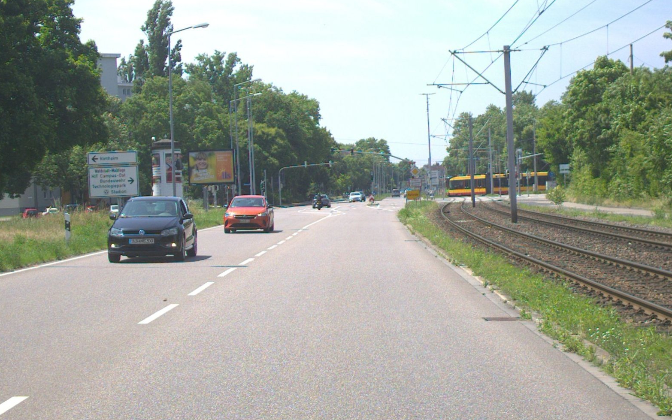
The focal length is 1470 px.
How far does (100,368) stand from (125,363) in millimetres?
453

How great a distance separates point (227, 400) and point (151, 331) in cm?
545

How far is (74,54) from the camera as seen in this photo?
74.2 metres

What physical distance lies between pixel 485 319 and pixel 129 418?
8427 mm

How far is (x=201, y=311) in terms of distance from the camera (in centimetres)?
1896

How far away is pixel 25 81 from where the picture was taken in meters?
73.7

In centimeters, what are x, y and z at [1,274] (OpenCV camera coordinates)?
(-633, 121, 2784)

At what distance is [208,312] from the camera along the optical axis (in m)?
18.8

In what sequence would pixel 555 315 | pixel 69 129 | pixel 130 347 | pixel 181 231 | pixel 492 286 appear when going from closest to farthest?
1. pixel 130 347
2. pixel 555 315
3. pixel 492 286
4. pixel 181 231
5. pixel 69 129

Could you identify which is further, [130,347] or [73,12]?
[73,12]

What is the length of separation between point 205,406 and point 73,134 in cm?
6562

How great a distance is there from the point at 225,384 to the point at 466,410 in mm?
2263

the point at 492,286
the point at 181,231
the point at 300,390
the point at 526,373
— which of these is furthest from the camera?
the point at 181,231

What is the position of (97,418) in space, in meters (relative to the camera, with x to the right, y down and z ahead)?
(-1.61, 1.40, 9.95)

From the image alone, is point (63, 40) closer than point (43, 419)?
No

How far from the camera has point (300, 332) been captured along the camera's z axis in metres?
16.1

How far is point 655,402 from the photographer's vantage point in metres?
10.4

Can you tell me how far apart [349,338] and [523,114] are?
47.0 m

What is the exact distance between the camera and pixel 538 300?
62.6ft

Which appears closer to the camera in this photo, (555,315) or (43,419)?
(43,419)

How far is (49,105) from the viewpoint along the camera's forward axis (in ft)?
237

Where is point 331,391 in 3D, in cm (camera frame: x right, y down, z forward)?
(-4, 136, 1114)

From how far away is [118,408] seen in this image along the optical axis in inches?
411
